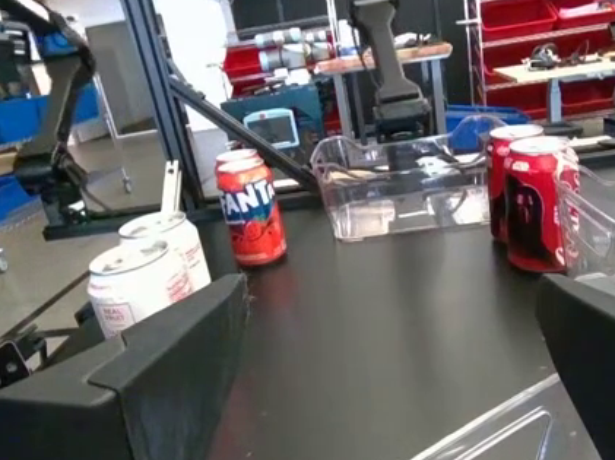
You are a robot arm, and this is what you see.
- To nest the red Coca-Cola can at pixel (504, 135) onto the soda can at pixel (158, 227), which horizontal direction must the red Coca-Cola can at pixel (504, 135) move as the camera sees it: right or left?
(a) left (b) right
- (a) left
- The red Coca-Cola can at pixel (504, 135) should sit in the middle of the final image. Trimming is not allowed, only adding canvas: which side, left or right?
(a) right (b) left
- (a) right
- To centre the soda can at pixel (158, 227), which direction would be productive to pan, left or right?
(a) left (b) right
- (a) left
